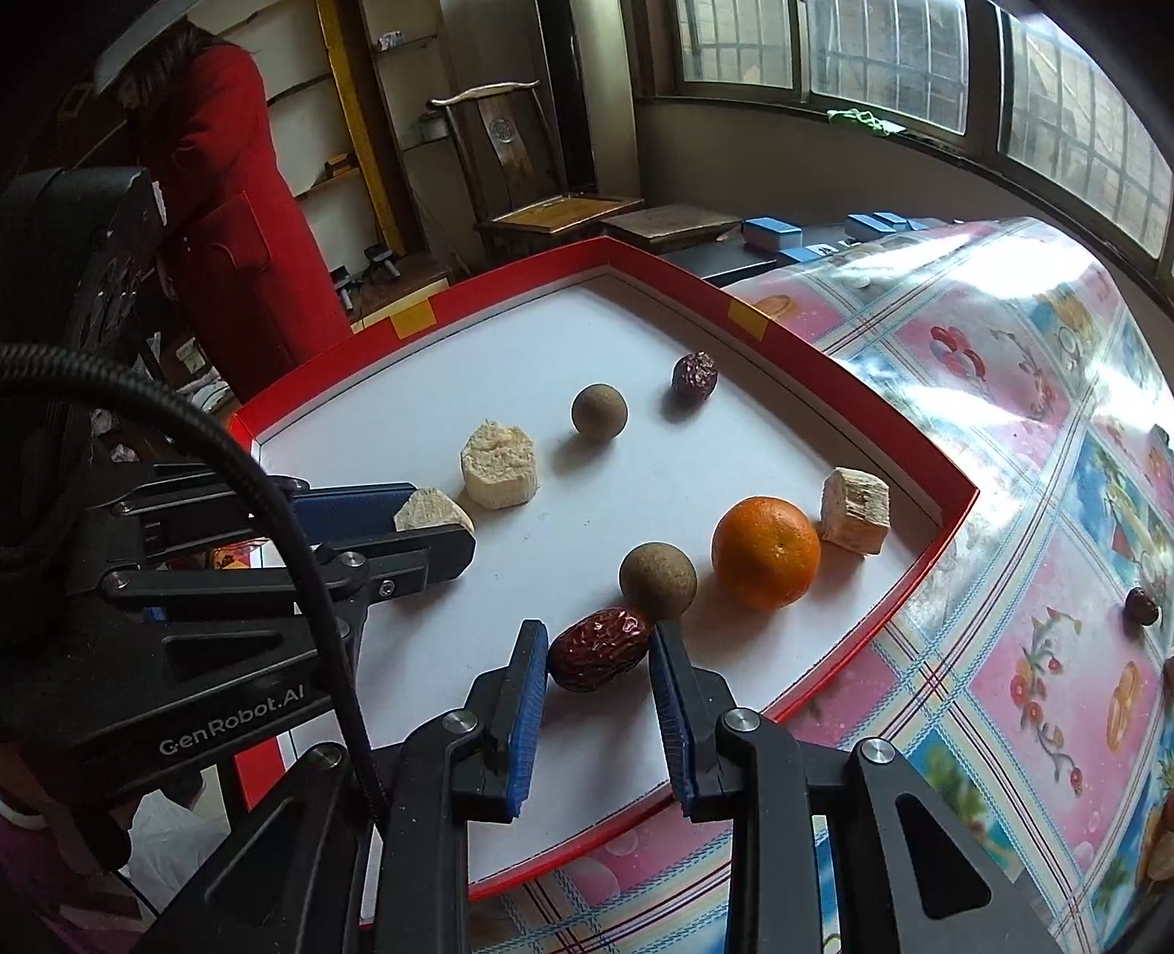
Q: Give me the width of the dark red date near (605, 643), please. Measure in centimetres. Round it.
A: 2 cm
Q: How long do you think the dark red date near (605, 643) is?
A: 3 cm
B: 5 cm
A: A: 3 cm
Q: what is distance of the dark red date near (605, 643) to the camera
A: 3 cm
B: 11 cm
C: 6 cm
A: B: 11 cm
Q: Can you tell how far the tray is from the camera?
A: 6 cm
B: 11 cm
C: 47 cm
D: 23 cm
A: D: 23 cm
